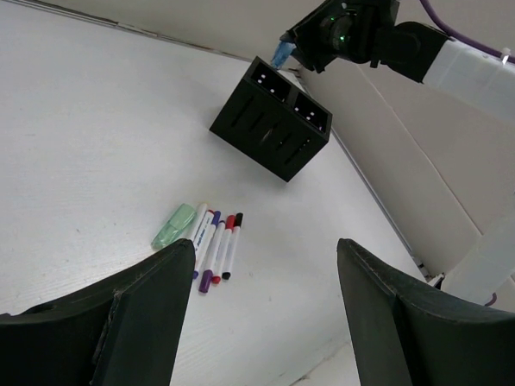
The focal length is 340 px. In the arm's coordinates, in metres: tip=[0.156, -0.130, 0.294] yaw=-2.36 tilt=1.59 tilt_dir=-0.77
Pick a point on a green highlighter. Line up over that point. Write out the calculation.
Green highlighter: at (173, 225)
Spot straight below the gripper: (112, 382)
Offset right in the picture ≈ 0.019 m
Offset up in the picture ≈ 0.198 m
Picture right, in the arm's axes = (cos(yaw), sin(yaw)) = (cos(-2.36), sin(-2.36)) = (-0.710, -0.704)
Picture up, in the arm's axes = (-sin(yaw), cos(yaw)) = (0.704, -0.710)
Move = offset right × picture right + offset up × picture up = 0.019 × (-0.710, -0.704) + 0.198 × (0.704, -0.710) = (0.126, -0.154) m
Target = tip + move = (0.156, -0.130) + (0.126, -0.154) = (0.282, -0.284) m
Distance to move = √(0.126² + (-0.154)²) = 0.199 m
Lined up before the move (within 0.02 m)? 0.199 ≥ 0.02, so no
